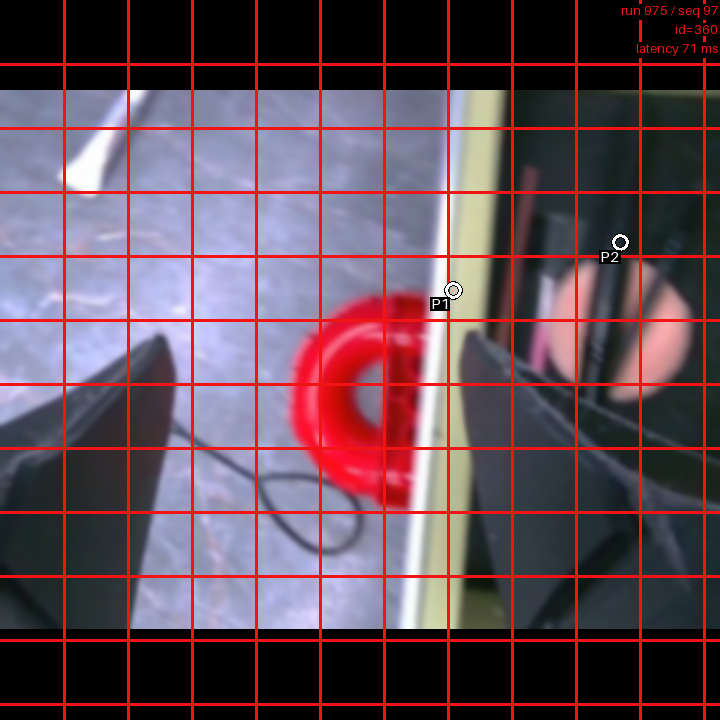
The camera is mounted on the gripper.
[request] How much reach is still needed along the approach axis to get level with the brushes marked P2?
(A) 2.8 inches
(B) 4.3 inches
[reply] (B) 4.3 inches
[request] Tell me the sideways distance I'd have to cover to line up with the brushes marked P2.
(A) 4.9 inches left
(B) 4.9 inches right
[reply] (B) 4.9 inches right
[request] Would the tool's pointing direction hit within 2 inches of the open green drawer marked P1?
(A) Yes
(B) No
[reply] (B) No
